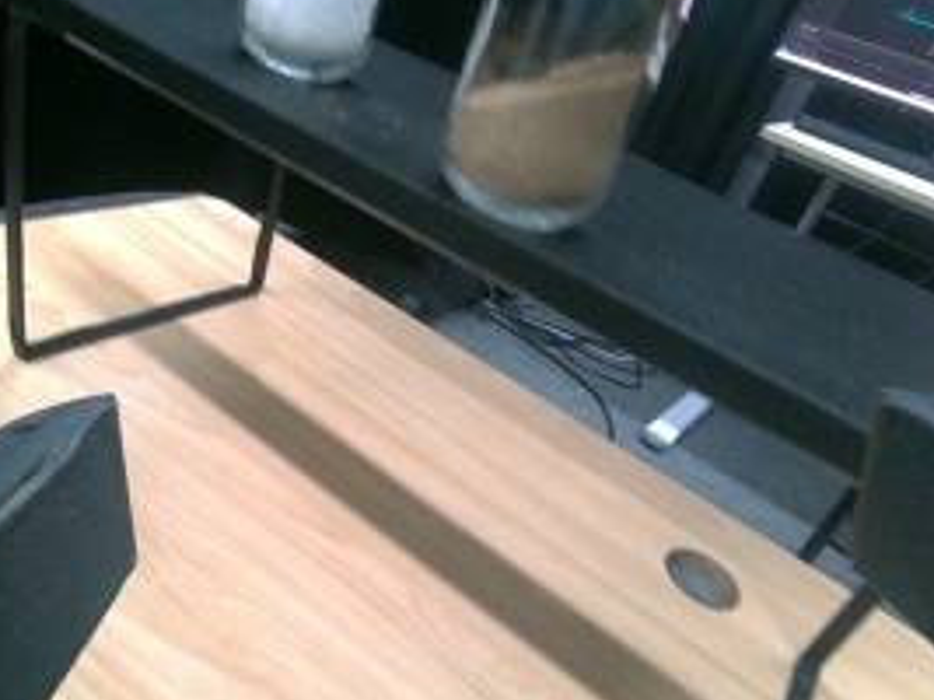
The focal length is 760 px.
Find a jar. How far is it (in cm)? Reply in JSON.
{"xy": [585, 1], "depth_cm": 20.7}
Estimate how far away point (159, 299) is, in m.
0.48
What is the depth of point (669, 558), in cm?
41.1
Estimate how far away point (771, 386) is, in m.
0.20
